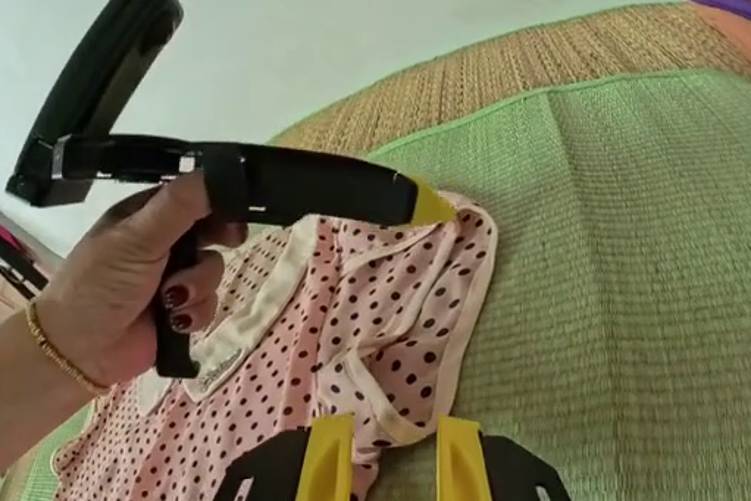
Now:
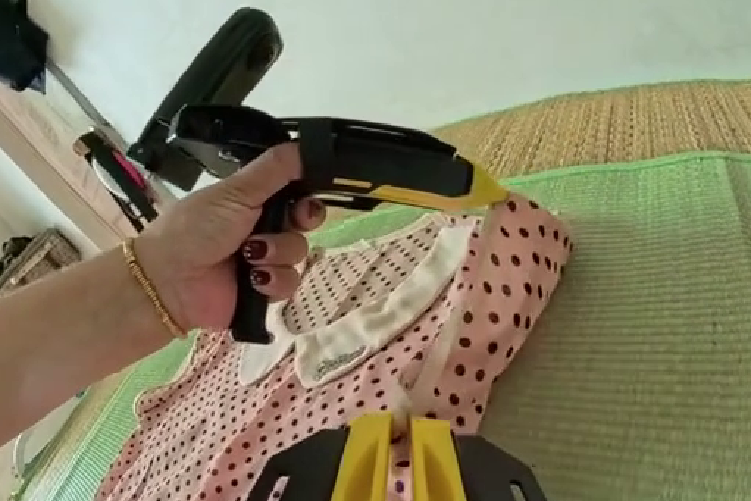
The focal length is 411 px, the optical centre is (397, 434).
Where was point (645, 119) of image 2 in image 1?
[475, 76]
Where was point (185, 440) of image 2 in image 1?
[103, 483]
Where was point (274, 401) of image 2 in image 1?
[170, 422]
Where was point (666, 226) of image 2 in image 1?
[495, 168]
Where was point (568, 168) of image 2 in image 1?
[404, 137]
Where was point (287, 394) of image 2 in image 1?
[181, 413]
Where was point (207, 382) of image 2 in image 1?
[113, 424]
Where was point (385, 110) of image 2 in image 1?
[234, 123]
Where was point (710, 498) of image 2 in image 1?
[563, 398]
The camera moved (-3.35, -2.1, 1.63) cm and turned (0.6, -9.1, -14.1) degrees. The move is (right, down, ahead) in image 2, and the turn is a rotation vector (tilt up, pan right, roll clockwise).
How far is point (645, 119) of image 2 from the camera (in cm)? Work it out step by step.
Same point in image 1: (475, 76)
Lens distortion: too large to triangulate
Depth by eye ≈ 34.4 cm
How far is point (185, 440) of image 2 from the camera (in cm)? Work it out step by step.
Same point in image 1: (103, 483)
Lens distortion: too large to triangulate
Depth by eye ≈ 43.0 cm
